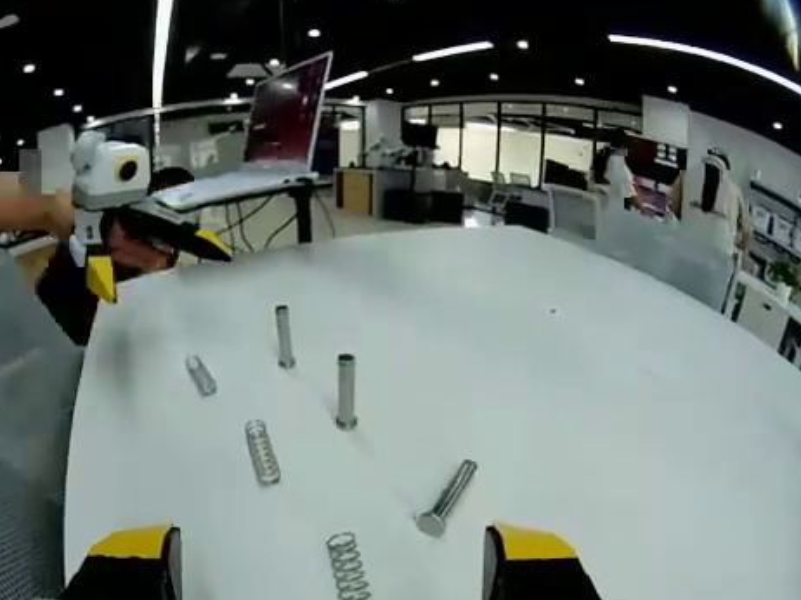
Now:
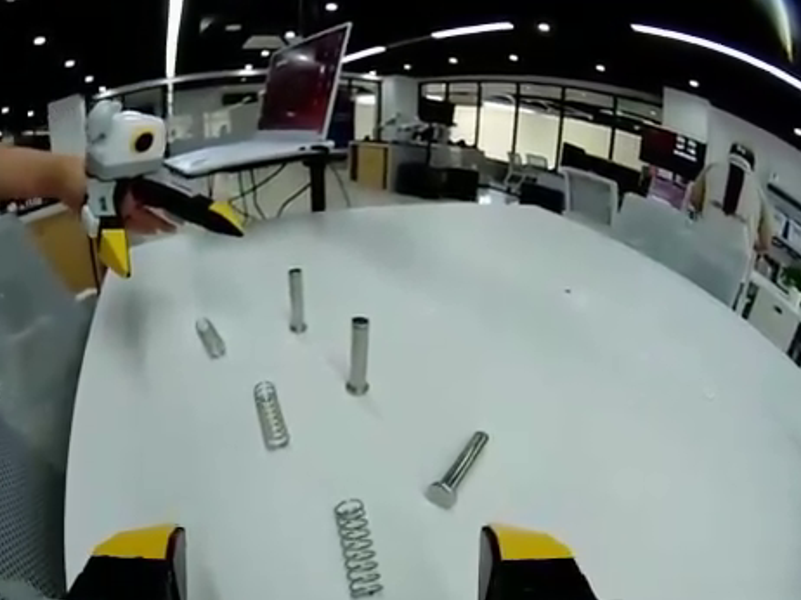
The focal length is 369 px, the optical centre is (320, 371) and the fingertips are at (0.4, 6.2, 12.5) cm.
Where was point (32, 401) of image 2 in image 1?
[26, 435]
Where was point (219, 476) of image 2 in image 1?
[213, 511]
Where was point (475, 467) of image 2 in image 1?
[464, 495]
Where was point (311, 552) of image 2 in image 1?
[306, 584]
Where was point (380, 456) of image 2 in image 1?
[370, 489]
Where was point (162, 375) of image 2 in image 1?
[154, 413]
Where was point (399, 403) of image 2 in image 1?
[389, 434]
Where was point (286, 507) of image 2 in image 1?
[280, 540]
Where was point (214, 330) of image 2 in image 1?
[204, 368]
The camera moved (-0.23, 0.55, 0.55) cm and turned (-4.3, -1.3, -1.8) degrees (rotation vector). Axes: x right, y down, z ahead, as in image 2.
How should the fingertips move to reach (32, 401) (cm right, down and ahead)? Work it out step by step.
Match in image 1: (26, 435)
Lens distortion: too large to triangulate
Depth by eye: about 23.0 cm
Right of the camera: about -23.2 cm
Down from the camera: about 2.4 cm
From the fingertips = (right, down, depth) - fingertips = (-23.2, 2.4, 23.0) - (0.4, 6.2, 12.5) = (-23.6, -3.8, 10.5) cm
Between the fingers? no
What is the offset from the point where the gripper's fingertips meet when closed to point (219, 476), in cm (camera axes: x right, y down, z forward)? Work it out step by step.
Match in image 1: (213, 511)
Lens distortion: small
Corrected for the turn = (213, 511) rotated by (4.3, 1.3, 1.8) degrees = (221, 476)
Disparity in x = 221 - 219 = 2 px, too small to triangulate
Depth by eye: about 20.8 cm
Right of the camera: about -6.0 cm
Down from the camera: about 6.2 cm
From the fingertips = (right, down, depth) - fingertips = (-6.0, 6.2, 20.8) - (0.4, 6.2, 12.5) = (-6.4, 0.0, 8.3) cm
Between the fingers? no
